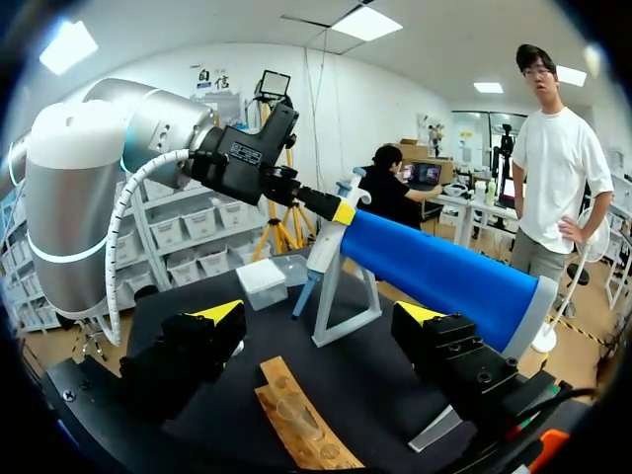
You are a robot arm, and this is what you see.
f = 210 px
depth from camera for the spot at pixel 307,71 210.6 cm
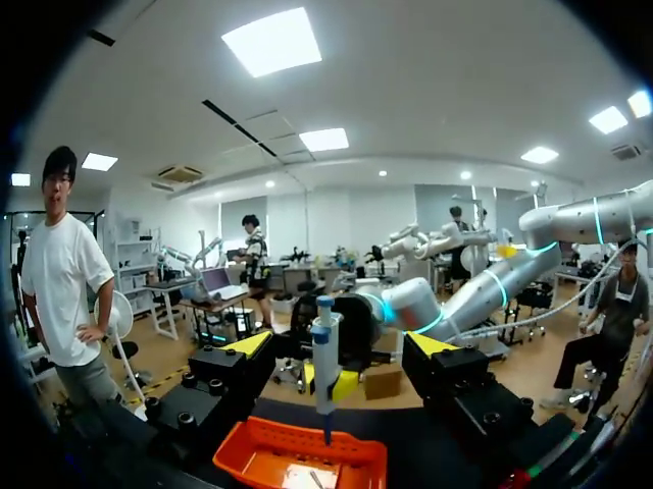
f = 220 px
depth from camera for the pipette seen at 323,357 20.0 cm
